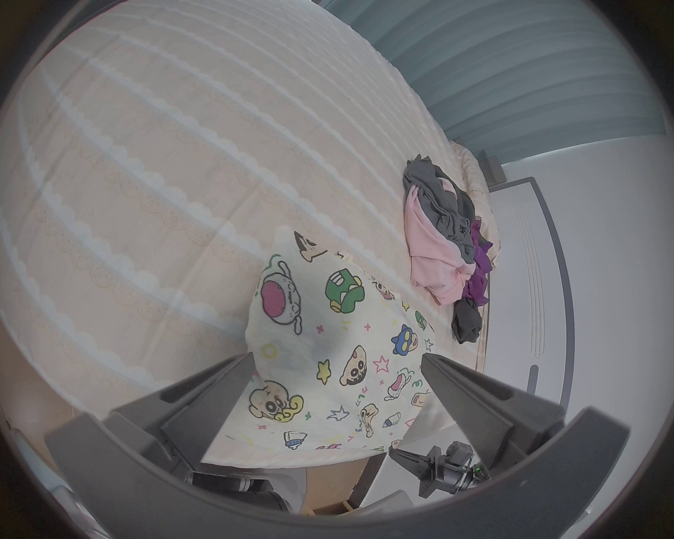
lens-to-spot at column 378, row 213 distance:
29.3 cm
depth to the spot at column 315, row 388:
15.2 cm
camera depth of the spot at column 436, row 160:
55.9 cm
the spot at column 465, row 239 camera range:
38.3 cm
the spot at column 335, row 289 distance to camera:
18.3 cm
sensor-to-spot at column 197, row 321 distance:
13.0 cm
